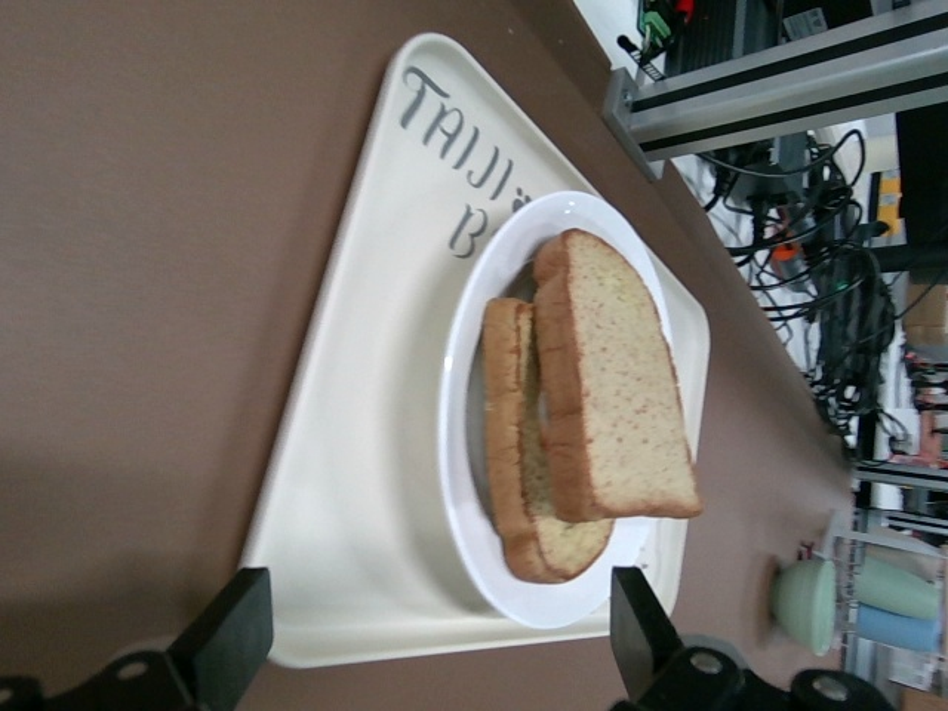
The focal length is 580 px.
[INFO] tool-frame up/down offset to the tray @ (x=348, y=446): Up 0.9 in
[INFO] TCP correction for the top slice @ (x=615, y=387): Right 2.9 in / up 1.6 in
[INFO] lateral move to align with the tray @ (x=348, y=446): Left 1.6 in
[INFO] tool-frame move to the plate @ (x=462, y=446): Right 0.1 in / up 0.5 in / forward 4.4 in
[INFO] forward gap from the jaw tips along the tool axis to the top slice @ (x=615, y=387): 4.2 in
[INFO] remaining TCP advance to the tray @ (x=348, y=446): 2.6 in
